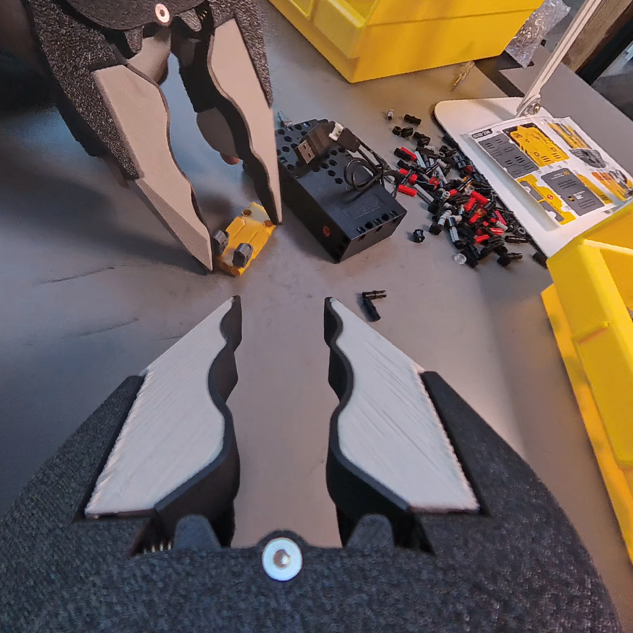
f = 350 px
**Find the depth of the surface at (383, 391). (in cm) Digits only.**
8.9

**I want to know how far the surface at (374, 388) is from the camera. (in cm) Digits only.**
9.0

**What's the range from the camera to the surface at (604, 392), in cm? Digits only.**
21.0

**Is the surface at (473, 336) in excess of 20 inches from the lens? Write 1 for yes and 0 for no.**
0

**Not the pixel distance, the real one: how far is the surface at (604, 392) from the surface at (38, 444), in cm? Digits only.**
29.4

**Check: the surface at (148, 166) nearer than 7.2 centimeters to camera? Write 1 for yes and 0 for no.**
0

